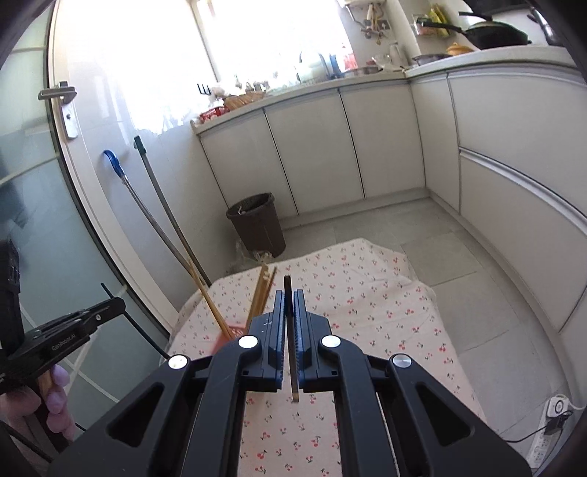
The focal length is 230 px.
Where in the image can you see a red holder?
(229, 336)

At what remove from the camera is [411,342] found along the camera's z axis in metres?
0.326

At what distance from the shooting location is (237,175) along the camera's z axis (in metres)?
1.229

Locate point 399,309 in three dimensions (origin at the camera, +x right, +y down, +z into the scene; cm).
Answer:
(21.8, 13.2, 39.7)

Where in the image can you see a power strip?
[547,440]

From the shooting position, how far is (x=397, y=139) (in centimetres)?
104.1

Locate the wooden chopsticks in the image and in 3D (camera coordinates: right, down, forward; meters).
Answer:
[262,294], at (-0.036, 0.070, 0.301)

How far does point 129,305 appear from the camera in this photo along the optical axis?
445 millimetres

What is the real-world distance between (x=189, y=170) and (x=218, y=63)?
1.200 meters

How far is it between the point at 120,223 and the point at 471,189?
1.288m

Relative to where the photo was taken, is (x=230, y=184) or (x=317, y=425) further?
(x=230, y=184)

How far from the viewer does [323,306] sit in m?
0.462

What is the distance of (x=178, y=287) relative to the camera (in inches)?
30.64

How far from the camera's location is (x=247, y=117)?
1050 mm

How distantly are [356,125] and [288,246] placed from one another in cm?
75.8

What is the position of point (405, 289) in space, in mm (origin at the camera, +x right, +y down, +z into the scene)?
(249, 101, 433)

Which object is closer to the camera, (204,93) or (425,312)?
(425,312)

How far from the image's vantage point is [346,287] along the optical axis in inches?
19.32

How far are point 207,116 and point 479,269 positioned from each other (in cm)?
157.3
